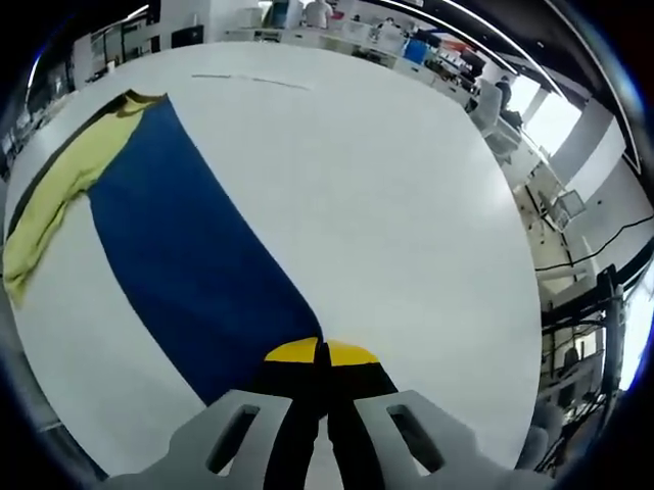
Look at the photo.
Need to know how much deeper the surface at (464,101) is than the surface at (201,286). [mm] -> 1304
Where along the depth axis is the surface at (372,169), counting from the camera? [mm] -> 210
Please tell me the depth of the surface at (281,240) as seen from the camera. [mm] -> 149
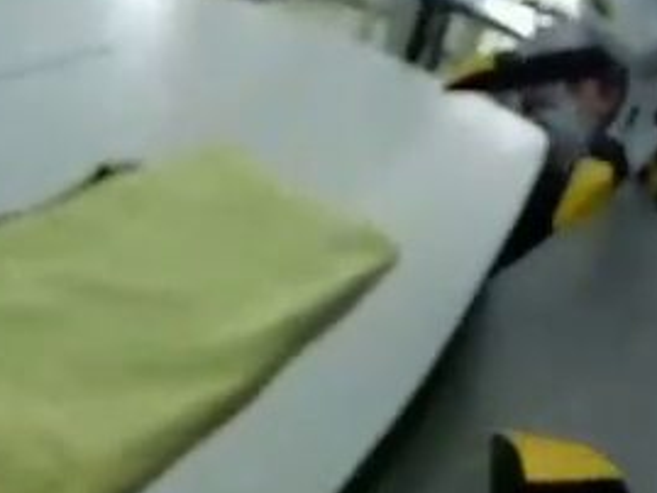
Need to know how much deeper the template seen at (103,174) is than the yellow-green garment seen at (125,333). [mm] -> 111
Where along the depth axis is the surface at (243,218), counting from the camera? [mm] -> 418
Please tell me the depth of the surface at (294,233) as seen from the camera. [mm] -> 425
